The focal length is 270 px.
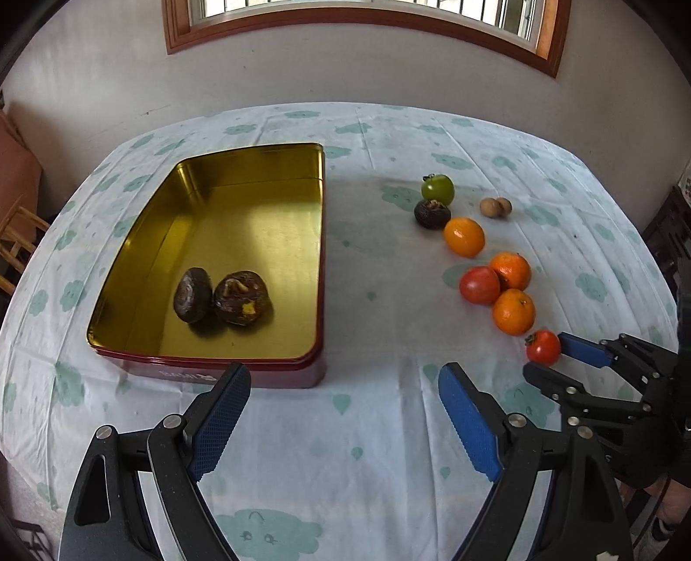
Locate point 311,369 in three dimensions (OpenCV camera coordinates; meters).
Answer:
(-0.017, 0.046, 0.133)

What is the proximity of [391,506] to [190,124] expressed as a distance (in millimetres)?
686

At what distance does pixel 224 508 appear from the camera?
106 mm

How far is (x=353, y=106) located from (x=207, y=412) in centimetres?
56.9

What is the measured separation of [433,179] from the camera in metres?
0.256

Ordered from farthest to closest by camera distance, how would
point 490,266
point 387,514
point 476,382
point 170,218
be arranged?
point 170,218 → point 490,266 → point 476,382 → point 387,514

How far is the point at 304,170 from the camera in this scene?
27.4 cm

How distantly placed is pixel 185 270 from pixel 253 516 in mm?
202

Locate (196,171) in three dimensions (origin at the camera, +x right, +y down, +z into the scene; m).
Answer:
(-0.168, -0.126, 0.255)

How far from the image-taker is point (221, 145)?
363 millimetres

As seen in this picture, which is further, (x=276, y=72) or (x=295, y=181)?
(x=276, y=72)

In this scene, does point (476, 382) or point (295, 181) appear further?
point (295, 181)

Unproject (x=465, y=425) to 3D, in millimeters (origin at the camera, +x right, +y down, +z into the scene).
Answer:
(43, 51, 78)

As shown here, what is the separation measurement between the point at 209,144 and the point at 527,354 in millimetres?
504

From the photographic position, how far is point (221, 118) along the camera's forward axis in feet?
1.462

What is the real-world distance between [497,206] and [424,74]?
2.618 feet

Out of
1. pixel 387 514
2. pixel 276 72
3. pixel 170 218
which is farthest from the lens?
pixel 276 72

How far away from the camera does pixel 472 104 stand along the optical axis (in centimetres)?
77.2

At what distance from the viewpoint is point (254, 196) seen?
27.3 cm

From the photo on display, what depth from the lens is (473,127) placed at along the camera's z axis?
46.4cm

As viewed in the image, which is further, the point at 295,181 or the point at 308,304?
the point at 295,181

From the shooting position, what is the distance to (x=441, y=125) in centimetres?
44.3

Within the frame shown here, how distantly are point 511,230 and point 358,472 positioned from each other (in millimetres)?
282
